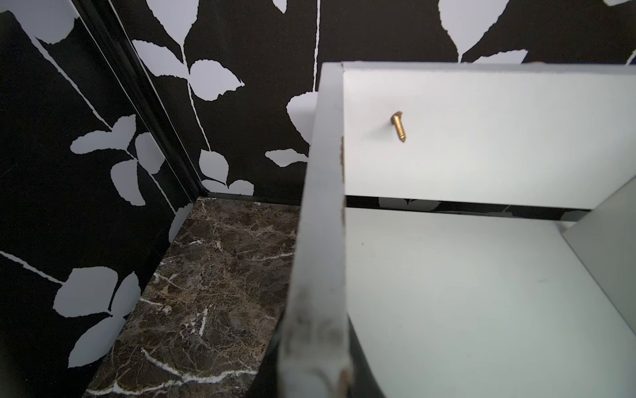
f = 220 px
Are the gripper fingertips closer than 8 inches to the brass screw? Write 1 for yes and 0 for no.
1
